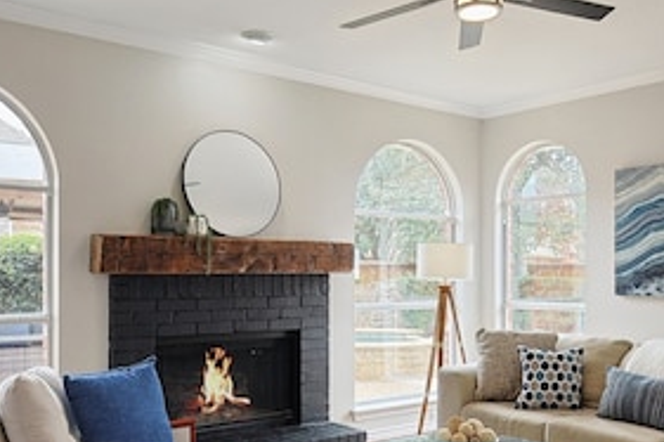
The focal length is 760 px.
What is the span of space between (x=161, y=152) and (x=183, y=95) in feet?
1.29

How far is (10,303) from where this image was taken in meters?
4.20

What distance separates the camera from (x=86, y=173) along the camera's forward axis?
438 cm

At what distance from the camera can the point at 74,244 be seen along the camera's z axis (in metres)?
4.31

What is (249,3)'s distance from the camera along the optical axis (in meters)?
4.05

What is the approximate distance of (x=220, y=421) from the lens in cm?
480

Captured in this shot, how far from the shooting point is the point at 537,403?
4.35 meters

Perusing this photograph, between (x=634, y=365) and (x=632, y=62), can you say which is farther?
(x=632, y=62)

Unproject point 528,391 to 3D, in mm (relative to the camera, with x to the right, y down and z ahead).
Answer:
(1158, 1009, 4394)

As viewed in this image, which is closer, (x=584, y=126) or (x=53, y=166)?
(x=53, y=166)

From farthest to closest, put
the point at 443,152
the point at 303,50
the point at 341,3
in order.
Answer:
the point at 443,152
the point at 303,50
the point at 341,3

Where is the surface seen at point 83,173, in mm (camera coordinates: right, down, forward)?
(-1405, -260, 4364)

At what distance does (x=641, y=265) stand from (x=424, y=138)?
6.30 feet

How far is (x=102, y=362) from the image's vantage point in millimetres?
4347

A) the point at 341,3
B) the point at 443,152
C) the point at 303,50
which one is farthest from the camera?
the point at 443,152

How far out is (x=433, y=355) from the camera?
5.66m

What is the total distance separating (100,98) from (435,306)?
310cm

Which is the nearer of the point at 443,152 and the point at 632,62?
the point at 632,62

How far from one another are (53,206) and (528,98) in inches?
144

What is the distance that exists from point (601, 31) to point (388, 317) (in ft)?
8.65

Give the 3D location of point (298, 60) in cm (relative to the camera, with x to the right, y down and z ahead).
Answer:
(-22, -105, 508)

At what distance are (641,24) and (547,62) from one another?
2.76ft

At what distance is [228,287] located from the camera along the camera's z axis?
15.8ft
